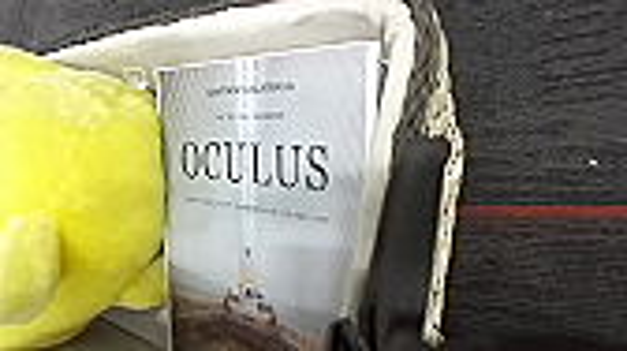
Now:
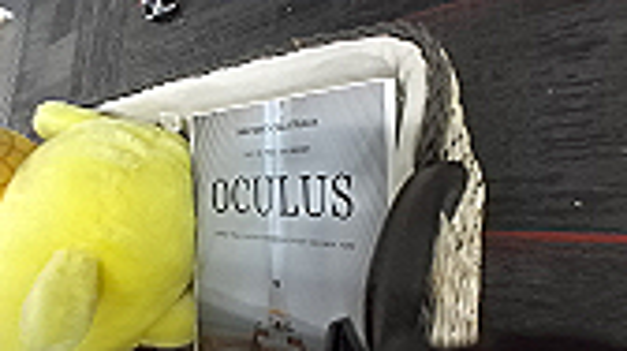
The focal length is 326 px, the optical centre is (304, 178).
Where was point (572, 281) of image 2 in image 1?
[588, 280]
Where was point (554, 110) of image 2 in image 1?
[555, 38]
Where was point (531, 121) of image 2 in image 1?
[524, 54]
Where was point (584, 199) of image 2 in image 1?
[602, 157]
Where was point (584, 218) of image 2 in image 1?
[603, 184]
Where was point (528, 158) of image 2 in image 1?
[519, 103]
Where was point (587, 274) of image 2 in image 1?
[611, 268]
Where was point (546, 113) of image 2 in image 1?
[545, 43]
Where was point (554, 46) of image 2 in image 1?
out of view
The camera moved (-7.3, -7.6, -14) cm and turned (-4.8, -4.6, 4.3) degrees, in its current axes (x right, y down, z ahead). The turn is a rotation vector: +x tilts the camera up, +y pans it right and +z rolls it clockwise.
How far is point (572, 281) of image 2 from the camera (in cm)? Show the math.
Match in image 1: (588, 280)
Lens distortion: small
Without the rotation = (588, 280) rotated by (4.8, 4.6, -4.3) degrees = (637, 234)
Shift in x = 637 - 572 = 65 px
Pixels from centre = 637 - 304 = 333 px
Depth = (focal length * move right - pixels from centre * move ahead) / shift = (326 * (-7.3) - 333 * (-14)) / 65 = (-2379.8 - (-4662)) / 65 = 2282.2 / 65 = 35.1 cm
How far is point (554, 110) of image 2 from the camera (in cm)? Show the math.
Match in image 1: (555, 38)
Lens distortion: small
Without the rotation = (555, 38) rotated by (4.8, 4.6, -4.3) degrees = (599, -29)
Shift in y = -29 - 110 = -139 px
Pixels from centre = -29 - 178 = -207 px
Depth = (focal length * move down - pixels from centre * move ahead) / shift = (326 * (-7.6) - (-207) * (-14)) / (-139) = (-2477.6 - 2898) / (-139) = -5375.6 / (-139) = 38.7 cm
